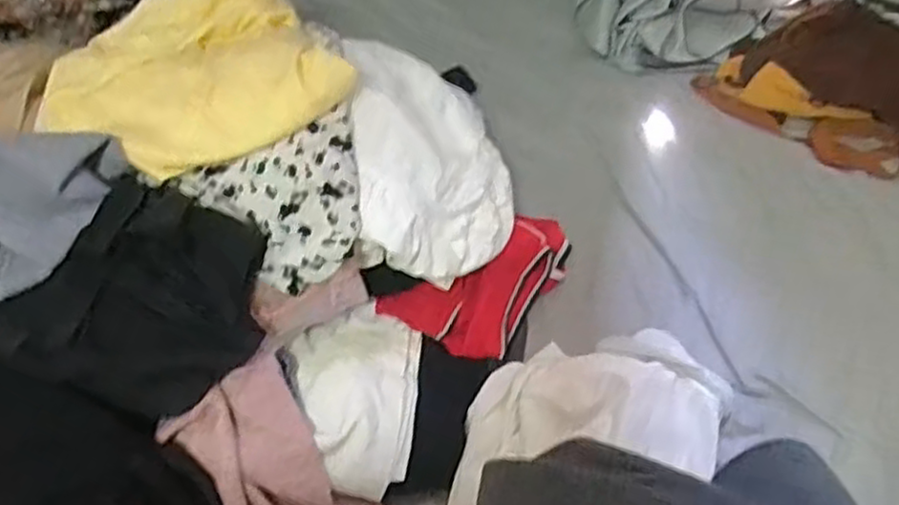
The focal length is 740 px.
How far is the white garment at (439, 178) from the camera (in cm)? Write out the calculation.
Endpoints: (421, 60), (442, 288)
Real size: about 26.7 cm
Apparent size = sqrt((442 - 421)^2 + (288 - 60)^2) = 229 px
Depth = focal length * real size / apparent size = 740 * 26.7 / 229 = 86.3 cm
